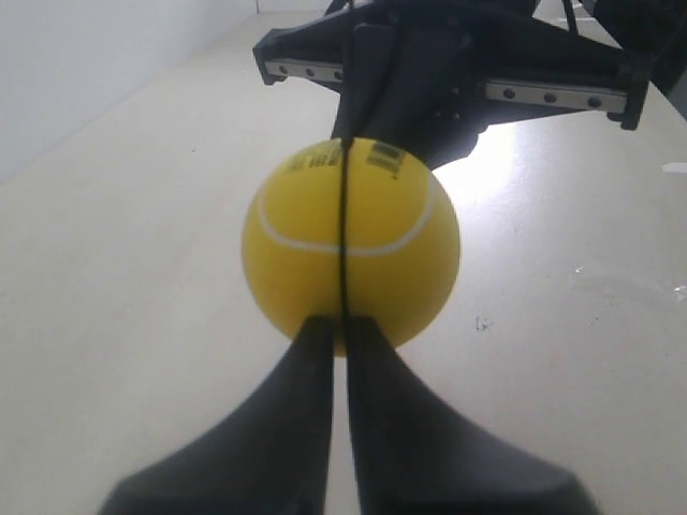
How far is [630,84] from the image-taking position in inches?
7.08

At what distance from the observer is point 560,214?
1.402 ft

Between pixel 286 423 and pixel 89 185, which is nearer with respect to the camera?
pixel 286 423

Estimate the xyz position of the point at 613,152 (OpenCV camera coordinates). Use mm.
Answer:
(258, -77, 505)

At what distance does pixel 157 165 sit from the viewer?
1.788ft

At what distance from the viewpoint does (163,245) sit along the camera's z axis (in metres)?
0.43

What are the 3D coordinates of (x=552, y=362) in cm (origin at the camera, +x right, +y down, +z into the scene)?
(12.0, 7.3, 30.4)

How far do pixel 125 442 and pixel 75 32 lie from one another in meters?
0.49

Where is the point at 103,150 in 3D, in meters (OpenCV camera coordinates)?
(-0.260, -0.091, 0.583)

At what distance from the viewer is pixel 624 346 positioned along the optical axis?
1.019 feet

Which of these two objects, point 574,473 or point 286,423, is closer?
point 286,423

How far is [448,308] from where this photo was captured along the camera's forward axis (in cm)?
34.5

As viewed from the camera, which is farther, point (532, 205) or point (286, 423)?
point (532, 205)

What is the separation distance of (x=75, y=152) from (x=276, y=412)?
591 millimetres

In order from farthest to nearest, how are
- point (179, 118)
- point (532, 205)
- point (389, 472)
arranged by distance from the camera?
point (179, 118) → point (532, 205) → point (389, 472)

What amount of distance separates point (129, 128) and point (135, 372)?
0.40m

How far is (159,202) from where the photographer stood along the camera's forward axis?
0.48m

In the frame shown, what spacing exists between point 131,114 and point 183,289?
37.8 cm

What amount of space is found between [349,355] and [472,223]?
34.2cm

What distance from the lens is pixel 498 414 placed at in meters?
0.28

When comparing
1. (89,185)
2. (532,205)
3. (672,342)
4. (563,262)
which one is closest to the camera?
(672,342)

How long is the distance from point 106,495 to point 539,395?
22.4 cm

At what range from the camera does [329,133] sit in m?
0.59
